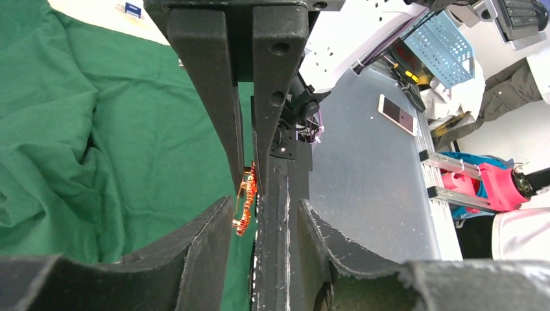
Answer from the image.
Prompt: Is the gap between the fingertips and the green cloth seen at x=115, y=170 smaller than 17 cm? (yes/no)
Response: No

